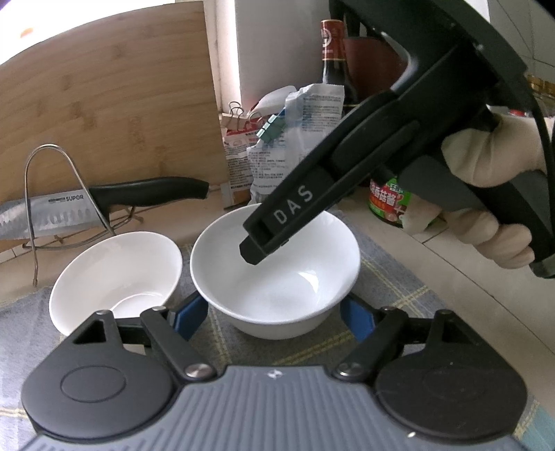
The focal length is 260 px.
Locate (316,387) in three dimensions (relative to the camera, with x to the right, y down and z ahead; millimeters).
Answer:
(10, 36, 53)

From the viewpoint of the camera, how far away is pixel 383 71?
28.9cm

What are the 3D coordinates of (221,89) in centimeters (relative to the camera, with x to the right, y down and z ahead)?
(-9.5, -25.5, 40.4)

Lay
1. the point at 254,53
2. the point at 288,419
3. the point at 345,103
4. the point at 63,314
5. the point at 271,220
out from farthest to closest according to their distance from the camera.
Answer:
the point at 254,53
the point at 345,103
the point at 63,314
the point at 271,220
the point at 288,419

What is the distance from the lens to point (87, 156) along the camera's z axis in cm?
21.3

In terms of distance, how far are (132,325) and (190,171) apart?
0.681 feet

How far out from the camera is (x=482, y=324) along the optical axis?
0.521 ft

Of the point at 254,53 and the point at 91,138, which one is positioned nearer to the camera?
the point at 91,138

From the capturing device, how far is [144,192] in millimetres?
231

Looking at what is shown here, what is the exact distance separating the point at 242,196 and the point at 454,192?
0.895 ft

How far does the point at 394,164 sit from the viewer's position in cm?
8.6

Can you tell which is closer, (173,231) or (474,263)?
(474,263)

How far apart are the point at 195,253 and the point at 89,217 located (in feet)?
0.53

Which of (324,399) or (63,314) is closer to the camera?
(324,399)

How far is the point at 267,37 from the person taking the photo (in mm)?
301

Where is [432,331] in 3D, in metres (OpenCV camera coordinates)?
(0.055, 0.034, 0.074)

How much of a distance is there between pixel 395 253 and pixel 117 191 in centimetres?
28.7

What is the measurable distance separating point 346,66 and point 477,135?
26.2cm

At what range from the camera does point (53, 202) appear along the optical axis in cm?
19.6

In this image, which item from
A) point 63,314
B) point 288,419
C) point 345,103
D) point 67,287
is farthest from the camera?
point 345,103

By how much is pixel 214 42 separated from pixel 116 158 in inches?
11.56

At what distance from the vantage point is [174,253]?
0.17 metres

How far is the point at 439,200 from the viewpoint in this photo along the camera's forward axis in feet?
0.34
